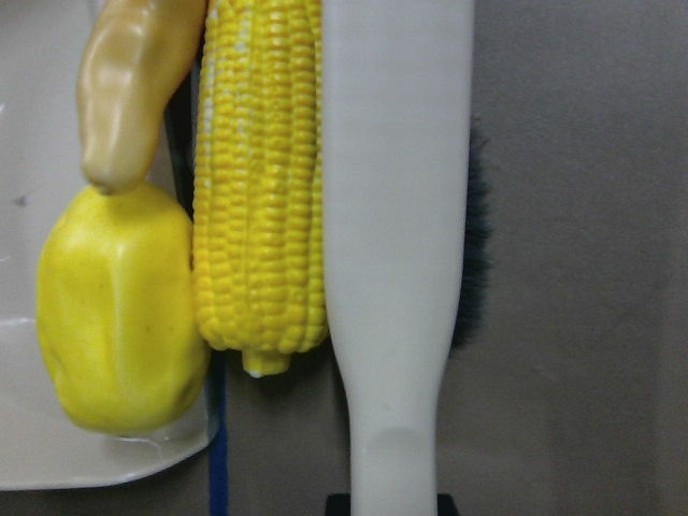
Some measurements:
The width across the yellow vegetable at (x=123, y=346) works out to 5.4 cm.
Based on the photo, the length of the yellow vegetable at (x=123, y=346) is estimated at 8.2 cm.
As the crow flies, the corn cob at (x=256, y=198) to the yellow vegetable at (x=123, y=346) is 6.5 cm.
